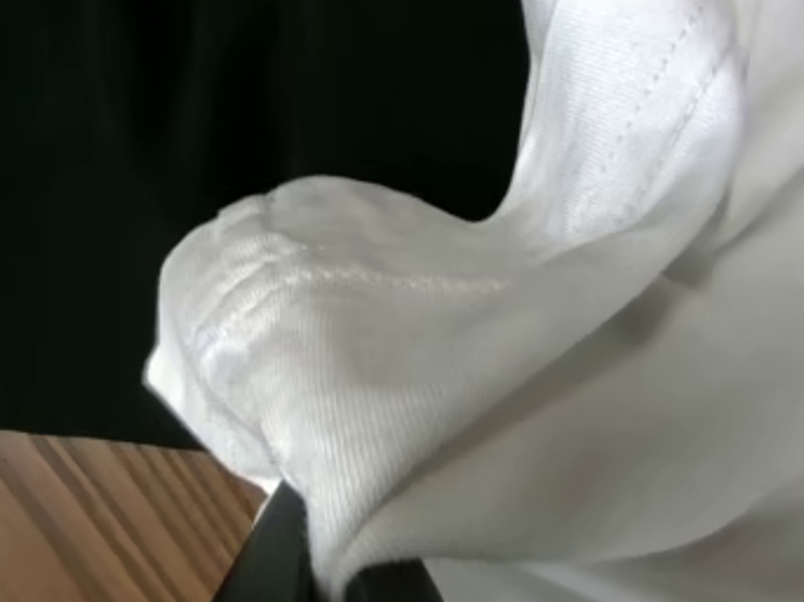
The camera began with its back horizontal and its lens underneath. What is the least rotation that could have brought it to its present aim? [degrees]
17
